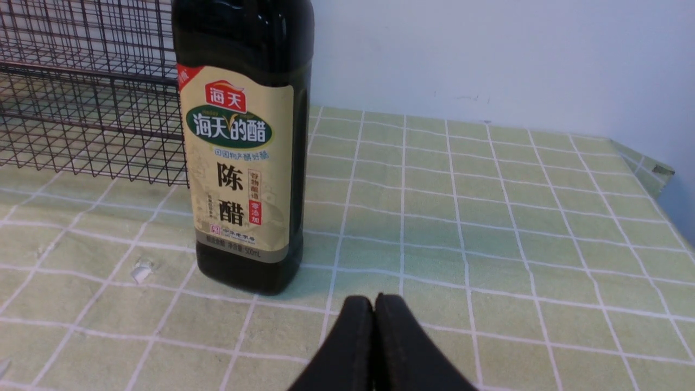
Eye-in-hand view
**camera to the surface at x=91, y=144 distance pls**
471 millimeters

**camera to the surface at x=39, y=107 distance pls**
515 millimeters

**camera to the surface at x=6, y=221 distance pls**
366 millimeters

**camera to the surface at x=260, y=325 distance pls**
319 millimeters

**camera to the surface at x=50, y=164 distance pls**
434 millimeters

